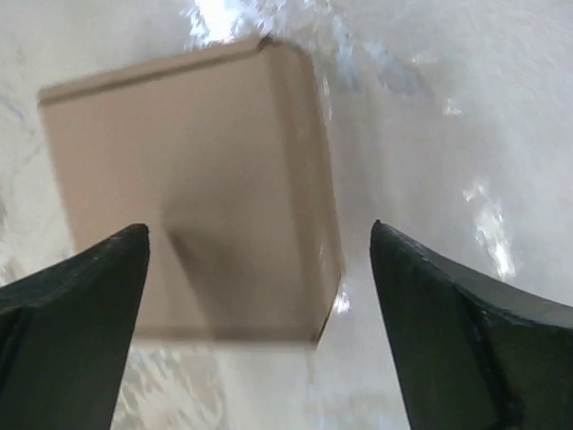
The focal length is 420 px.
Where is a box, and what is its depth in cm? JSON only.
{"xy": [202, 146], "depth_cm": 14.9}
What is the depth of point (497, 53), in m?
0.167
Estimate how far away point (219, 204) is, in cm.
15.2
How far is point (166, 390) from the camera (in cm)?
26.0
